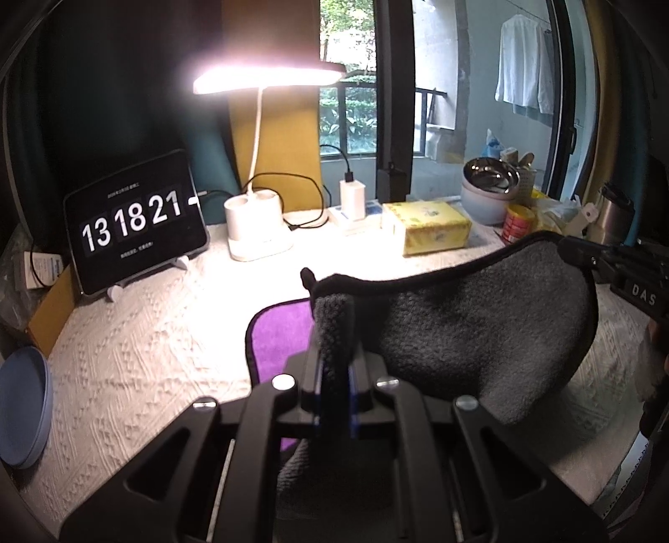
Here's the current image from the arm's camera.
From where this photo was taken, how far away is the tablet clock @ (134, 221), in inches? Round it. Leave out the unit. 12
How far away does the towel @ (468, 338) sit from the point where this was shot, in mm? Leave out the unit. 138
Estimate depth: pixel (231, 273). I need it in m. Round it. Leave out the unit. 0.35
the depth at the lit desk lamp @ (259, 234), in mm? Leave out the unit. 401
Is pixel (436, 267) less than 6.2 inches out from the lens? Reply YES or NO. NO
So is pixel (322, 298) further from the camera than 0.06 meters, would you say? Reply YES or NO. YES
